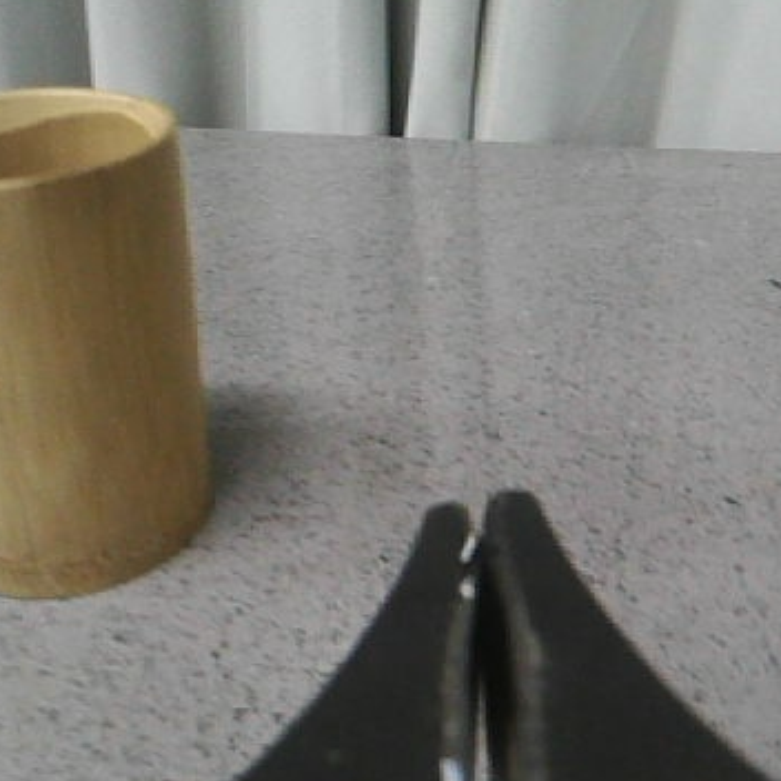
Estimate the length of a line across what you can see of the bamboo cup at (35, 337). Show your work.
Real span ≈ 14.6 cm
Edge pixels: (7, 92), (65, 594)
Span in pixels = sqrt((65 - 7)^2 + (594 - 92)^2) = 505 px
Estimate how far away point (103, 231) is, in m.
0.274
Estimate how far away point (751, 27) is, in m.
0.667
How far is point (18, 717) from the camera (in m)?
0.277
